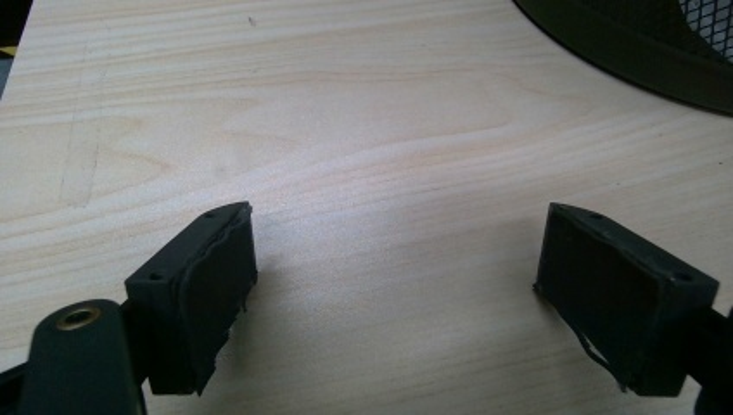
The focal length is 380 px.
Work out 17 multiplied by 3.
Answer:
51
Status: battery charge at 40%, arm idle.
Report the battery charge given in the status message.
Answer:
40%
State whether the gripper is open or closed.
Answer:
The gripper is open.
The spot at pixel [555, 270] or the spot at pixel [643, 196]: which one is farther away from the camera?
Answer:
spot at pixel [643, 196]
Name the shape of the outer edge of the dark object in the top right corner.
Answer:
curved, like part of a circle
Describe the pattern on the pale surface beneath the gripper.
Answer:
light wood grain
